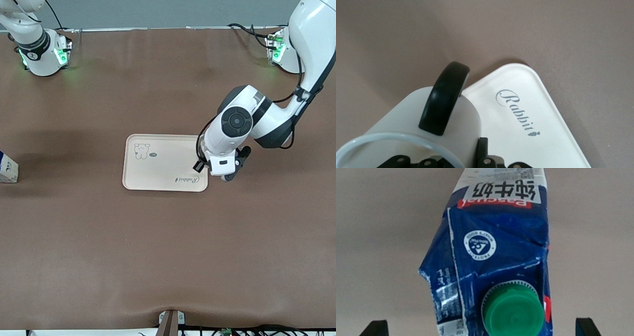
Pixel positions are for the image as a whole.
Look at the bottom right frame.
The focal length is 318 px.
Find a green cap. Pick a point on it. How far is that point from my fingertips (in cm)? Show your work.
Where the fingertips would meet: pixel (482, 324), depth ≈ 16.4 cm
Green cap: pixel (512, 319), depth ≈ 15.8 cm
Ahead = object depth − fingertip depth = 15.8 − 16.4 = -0.6 cm
Right of the fingertips ≈ 1.5 cm
Down from the fingertips ≈ -0.5 cm
Distance = √(ahead² + right² + down²) = √((-0.6)² + 1.5² + (-0.5)²) = 1.7 cm
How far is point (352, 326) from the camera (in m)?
0.44
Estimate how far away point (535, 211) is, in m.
0.19
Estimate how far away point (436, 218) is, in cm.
36.3
